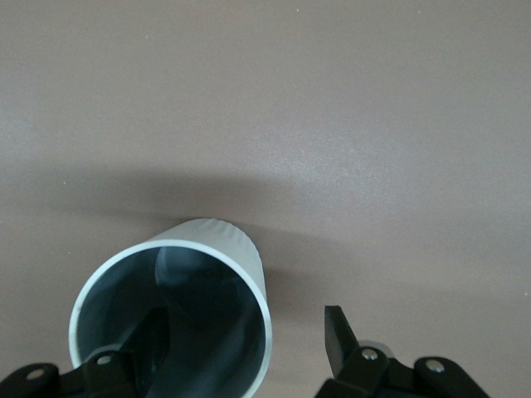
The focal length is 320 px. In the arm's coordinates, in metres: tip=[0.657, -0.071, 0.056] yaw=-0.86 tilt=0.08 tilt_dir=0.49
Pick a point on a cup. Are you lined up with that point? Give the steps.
Cup: pixel (200, 269)
Going straight down, the gripper lands at: (249, 282)
Gap right in the image ≈ -0.034 m
Gap up in the image ≈ 0.010 m
Image right, in the arm's axes = (cos(yaw), sin(yaw)) = (cos(-0.86), sin(-0.86)) = (0.652, -0.758)
Image up, in the arm's axes = (-sin(yaw), cos(yaw)) = (0.758, 0.652)
Move = gap right * image right + gap up * image up = -0.034 * (0.652, -0.758) + 0.010 * (0.758, 0.652) = (-0.015, 0.032) m
New position = tip + move = (0.657, -0.071) + (-0.015, 0.032) = (0.642, -0.039) m
Distance to move = sqrt((-0.015)^2 + 0.032^2) = 0.035 m
Lined up (within 0.02 m)? 0.035 >= 0.02, so no
